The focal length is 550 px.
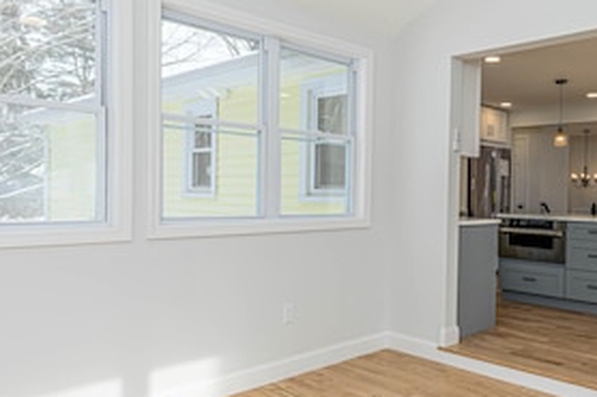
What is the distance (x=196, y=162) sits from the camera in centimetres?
354

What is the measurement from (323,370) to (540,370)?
1471mm

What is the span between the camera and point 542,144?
9586mm

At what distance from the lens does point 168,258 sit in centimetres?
333

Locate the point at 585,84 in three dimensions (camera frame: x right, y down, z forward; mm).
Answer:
(3608, -1448, 6337)

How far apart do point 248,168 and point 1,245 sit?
1.38 metres

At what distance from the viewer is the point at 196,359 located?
3437 mm

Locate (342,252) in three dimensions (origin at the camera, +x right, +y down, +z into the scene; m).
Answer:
(0.36, 0.39, 4.08)

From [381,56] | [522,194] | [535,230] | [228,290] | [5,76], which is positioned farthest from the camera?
[522,194]

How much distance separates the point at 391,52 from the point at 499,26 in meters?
0.99

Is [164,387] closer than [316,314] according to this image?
Yes

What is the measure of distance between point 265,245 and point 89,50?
4.74 feet

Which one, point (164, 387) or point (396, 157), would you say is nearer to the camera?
point (164, 387)

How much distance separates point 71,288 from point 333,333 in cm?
174

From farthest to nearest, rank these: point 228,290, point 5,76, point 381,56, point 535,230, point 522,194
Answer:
point 522,194 → point 535,230 → point 381,56 → point 228,290 → point 5,76

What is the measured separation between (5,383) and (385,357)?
7.50 feet

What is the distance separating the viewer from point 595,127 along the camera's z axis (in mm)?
8228

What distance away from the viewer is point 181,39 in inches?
136

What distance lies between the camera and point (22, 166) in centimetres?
302

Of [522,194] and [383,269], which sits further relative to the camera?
[522,194]

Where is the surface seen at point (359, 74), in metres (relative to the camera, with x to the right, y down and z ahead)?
(0.49, -0.94, 4.18)

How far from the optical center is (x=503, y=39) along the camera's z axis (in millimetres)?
3426

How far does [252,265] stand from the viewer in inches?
144
